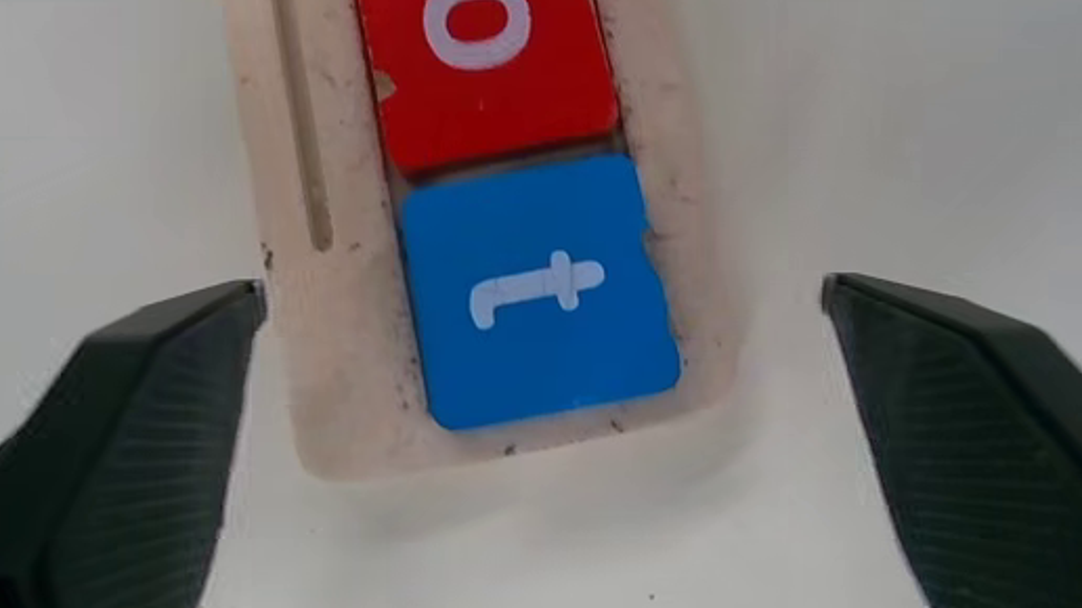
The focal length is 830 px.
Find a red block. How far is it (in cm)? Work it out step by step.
Pixel: (481, 22)
Edges: (371, 66), (596, 19)
Apparent size = √((596 − 371)² + (66 − 19)²) = 230 px
True size ≈ 3.1 cm
Distance = focal length × true size / apparent size = 830 × 3.1 / 230 = 11.2 cm
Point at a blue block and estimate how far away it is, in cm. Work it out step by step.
Pixel: (542, 311)
Edges: (515, 173), (560, 412)
Apparent size = √((560 − 515)² + (412 − 173)²) = 243 px
True size ≈ 3.1 cm
Distance = focal length × true size / apparent size = 830 × 3.1 / 243 = 10.6 cm
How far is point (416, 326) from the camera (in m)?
0.11
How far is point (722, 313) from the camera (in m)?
0.11
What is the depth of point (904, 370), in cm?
8.4
